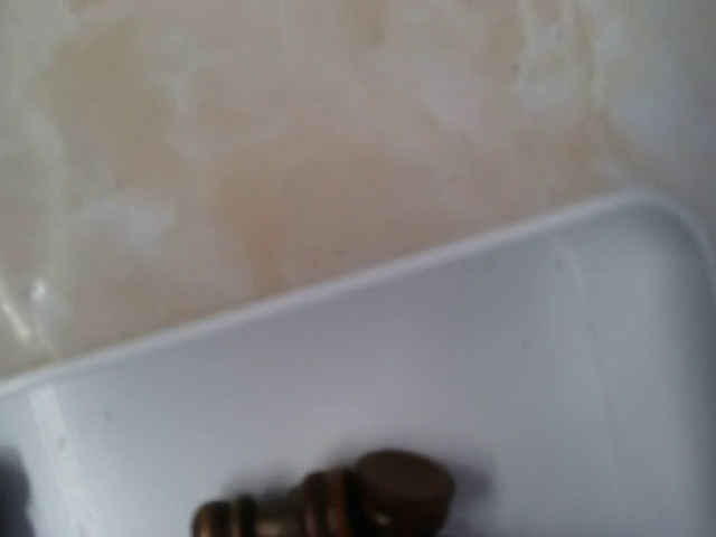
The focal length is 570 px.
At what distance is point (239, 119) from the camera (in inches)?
3.65

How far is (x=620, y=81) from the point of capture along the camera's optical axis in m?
0.09

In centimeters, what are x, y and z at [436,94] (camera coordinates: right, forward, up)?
(1.4, 9.2, 2.9)

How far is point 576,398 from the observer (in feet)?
0.30

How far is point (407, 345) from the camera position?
92 millimetres

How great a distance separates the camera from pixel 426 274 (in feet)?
0.30

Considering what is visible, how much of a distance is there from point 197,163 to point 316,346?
36mm

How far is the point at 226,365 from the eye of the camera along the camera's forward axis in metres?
0.09

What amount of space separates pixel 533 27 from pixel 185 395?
0.283 feet

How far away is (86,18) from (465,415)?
9.6 centimetres

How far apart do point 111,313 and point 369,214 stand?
4.8 centimetres

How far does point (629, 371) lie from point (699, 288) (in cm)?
2.0

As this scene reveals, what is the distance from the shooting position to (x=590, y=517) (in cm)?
9.2

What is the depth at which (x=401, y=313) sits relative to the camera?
92mm

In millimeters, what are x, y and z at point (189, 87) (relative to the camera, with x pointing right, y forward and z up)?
(-28, 92, 31)

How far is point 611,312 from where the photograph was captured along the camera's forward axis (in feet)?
0.30

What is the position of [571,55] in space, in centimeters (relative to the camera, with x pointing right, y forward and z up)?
(3.7, 9.1, 3.7)

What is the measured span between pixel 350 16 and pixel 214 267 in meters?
0.05
